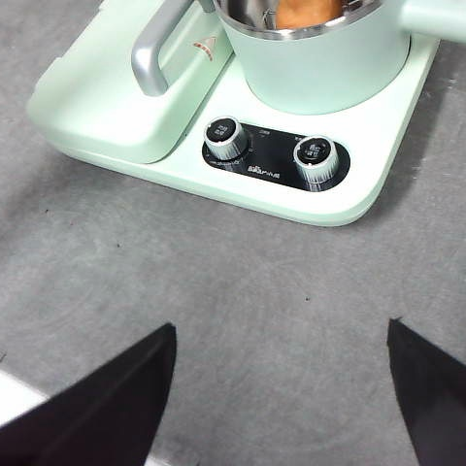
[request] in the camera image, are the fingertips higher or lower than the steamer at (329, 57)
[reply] Lower.
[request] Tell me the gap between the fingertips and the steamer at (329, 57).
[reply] 25.7 cm.
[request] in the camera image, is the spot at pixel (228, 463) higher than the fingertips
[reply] No.
